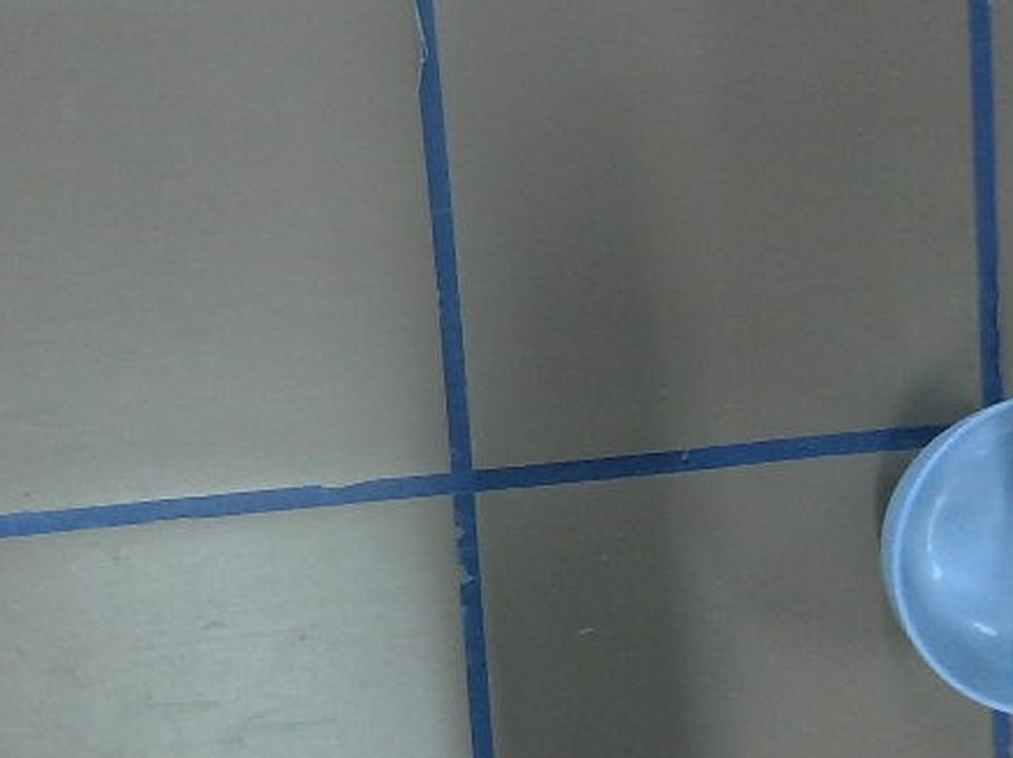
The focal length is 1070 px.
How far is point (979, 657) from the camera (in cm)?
47.2
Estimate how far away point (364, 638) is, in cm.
49.6
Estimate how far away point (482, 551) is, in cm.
49.3
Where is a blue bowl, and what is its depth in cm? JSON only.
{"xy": [963, 581], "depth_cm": 48.0}
